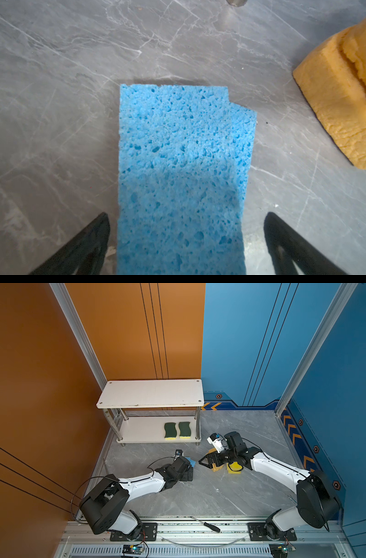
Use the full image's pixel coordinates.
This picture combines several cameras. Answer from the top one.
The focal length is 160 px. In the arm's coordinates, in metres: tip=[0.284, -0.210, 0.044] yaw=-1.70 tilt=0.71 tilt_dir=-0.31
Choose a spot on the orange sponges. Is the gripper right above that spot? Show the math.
Orange sponges: at (357, 104)
Spot straight below the gripper: (184, 219)
Gap right in the picture ≈ 0.138 m
Gap up in the picture ≈ 0.076 m
Picture right, in the arm's axes = (cos(yaw), sin(yaw)) = (cos(-1.70), sin(-1.70)) = (-0.129, -0.992)
Picture up, in the arm's axes = (-sin(yaw), cos(yaw)) = (0.992, -0.129)
Move = gap right × picture right + gap up × picture up = 0.138 × (-0.129, -0.992) + 0.076 × (0.992, -0.129) = (0.058, -0.147) m
New position = tip + move = (0.284, -0.210) + (0.058, -0.147) = (0.342, -0.357) m
Length of the move = √(0.058² + (-0.147)²) = 0.158 m
Lined up (within 0.02 m)? 0.158 ≥ 0.02, so no
